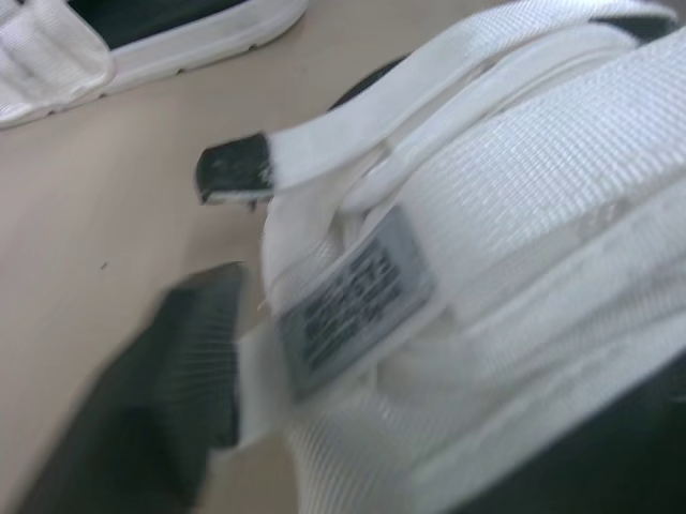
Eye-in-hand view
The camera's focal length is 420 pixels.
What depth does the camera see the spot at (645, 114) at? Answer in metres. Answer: Its depth is about 0.063 metres.
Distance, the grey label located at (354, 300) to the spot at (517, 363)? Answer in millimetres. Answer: It comes to 29 millimetres.
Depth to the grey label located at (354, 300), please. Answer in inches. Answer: It's 3.0 inches away.
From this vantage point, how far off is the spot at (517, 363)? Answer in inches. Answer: Maybe 2.6 inches.
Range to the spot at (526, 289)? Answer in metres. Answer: It's about 0.064 metres away.
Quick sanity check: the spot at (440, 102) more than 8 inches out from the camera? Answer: nope
